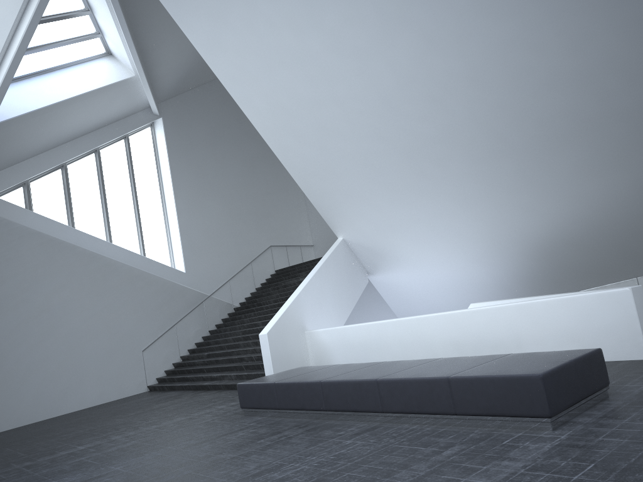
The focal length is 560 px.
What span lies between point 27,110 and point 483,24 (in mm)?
11540

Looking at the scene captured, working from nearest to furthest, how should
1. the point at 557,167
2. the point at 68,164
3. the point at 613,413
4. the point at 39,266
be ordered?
the point at 613,413 < the point at 557,167 < the point at 39,266 < the point at 68,164

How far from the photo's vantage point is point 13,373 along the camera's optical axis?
14.4m

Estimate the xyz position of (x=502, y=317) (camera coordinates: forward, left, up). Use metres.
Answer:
(10.07, -3.26, -1.39)

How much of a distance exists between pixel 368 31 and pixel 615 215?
5971 mm

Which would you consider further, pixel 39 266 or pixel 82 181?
pixel 82 181

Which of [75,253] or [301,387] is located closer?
[301,387]

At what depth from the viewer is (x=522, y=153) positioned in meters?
10.7

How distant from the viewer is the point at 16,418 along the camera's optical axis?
46.5 feet

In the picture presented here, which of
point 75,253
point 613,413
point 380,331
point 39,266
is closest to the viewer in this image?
point 613,413

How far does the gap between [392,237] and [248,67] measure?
6.54 m

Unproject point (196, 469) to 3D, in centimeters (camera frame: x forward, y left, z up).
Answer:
(658, 148, -270)

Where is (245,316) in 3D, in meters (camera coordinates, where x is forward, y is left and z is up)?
(19.76, 2.69, -2.69)

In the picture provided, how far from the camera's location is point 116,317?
17.2 metres

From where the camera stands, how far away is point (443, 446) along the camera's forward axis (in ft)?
18.7

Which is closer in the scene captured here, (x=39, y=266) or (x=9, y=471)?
(x=9, y=471)

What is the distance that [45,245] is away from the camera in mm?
15806

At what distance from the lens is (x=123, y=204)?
62.7ft

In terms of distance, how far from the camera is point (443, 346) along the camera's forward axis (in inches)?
436

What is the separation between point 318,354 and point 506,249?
5.39m

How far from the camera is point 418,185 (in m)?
13.3

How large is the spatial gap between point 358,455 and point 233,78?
32.4 ft

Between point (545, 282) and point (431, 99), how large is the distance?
6.44m
